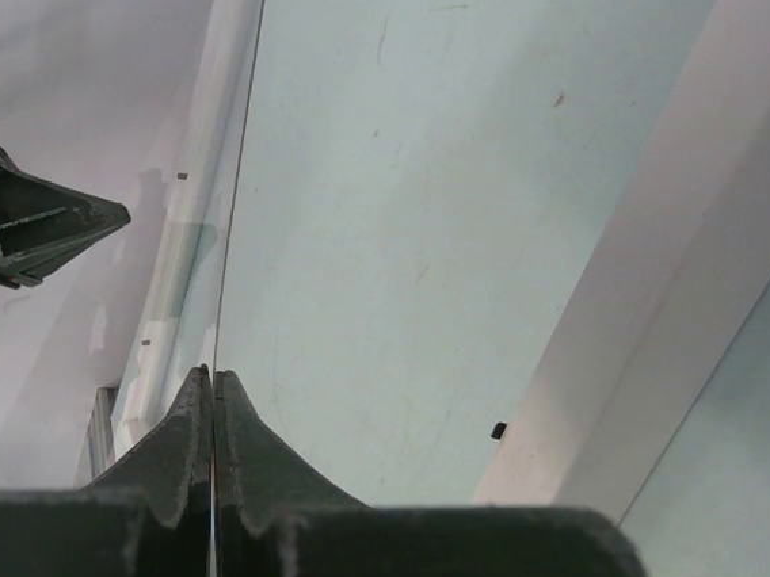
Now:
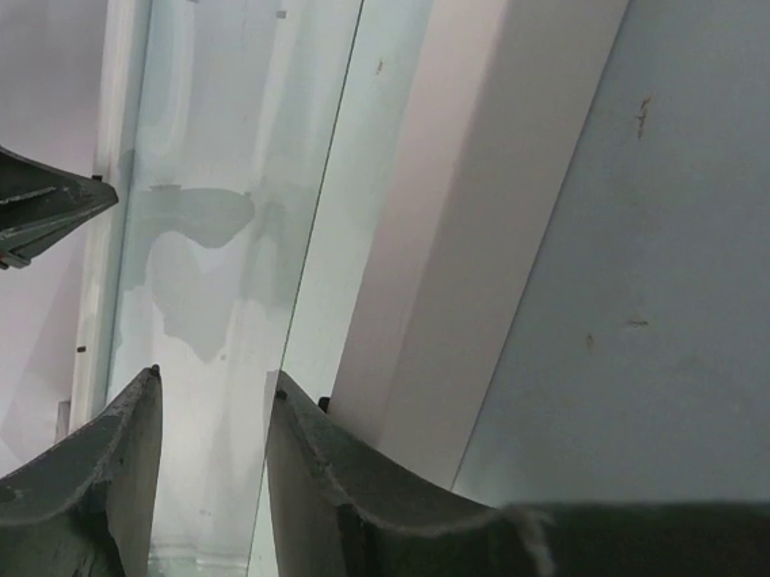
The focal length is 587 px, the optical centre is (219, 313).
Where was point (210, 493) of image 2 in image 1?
hidden
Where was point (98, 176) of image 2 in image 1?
[183, 174]
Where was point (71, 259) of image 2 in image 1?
[128, 246]
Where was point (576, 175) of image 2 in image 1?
out of view
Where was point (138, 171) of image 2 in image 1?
[222, 170]
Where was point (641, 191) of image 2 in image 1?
out of view
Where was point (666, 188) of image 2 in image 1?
out of view
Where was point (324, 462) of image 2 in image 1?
on the gripper
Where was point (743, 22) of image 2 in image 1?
out of view
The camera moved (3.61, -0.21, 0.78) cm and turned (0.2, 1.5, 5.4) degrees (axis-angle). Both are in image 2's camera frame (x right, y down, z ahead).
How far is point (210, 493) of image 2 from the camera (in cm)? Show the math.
Same point in image 1: hidden, so can't triangulate
Depth by eye ≈ 25.5 cm
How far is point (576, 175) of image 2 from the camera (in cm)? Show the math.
Same point in image 1: out of view, so can't triangulate
Depth by eye ≈ 10.2 cm
